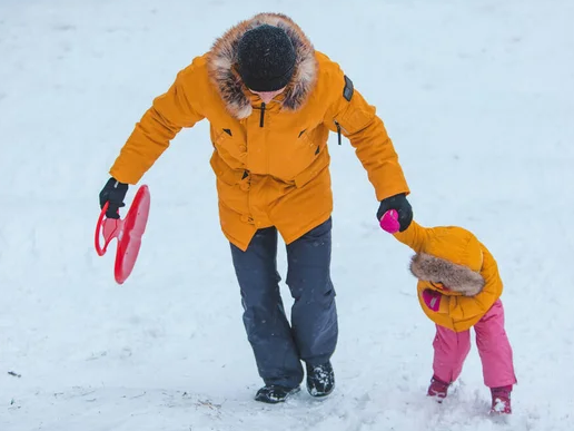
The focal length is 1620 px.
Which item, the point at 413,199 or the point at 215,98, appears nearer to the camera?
the point at 215,98

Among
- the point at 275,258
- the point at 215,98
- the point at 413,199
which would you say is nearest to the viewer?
the point at 215,98

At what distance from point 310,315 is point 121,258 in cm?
113

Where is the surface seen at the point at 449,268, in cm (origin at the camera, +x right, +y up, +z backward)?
(76, -25, -752)

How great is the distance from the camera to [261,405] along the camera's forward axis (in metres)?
8.62

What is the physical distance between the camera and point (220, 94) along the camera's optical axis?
7.08 metres

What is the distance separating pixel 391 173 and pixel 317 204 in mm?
664

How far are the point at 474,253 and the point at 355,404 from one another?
1.40 meters

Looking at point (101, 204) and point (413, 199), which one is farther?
point (413, 199)

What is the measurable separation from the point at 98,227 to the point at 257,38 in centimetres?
207

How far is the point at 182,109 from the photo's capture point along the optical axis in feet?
25.0

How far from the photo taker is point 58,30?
682 inches

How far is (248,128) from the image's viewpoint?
23.9 ft

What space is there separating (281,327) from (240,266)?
46 cm

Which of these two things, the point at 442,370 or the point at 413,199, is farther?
the point at 413,199

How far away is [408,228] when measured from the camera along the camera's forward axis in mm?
7808

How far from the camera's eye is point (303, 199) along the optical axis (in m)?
8.05

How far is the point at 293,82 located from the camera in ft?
22.7

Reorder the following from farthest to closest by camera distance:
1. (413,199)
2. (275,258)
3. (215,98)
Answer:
(413,199)
(275,258)
(215,98)

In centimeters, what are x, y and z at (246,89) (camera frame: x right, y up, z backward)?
(-18, 55, -705)

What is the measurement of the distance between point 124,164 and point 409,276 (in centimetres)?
411

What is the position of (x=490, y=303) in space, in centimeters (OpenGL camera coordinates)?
(98, -42, -780)

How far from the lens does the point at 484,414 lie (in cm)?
829
